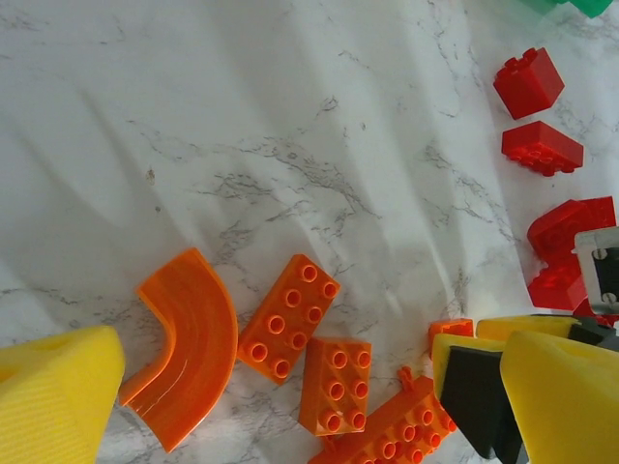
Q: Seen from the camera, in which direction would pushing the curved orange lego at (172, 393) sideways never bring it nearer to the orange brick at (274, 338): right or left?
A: left
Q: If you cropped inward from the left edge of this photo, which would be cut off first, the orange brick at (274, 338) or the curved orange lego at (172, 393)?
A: the curved orange lego
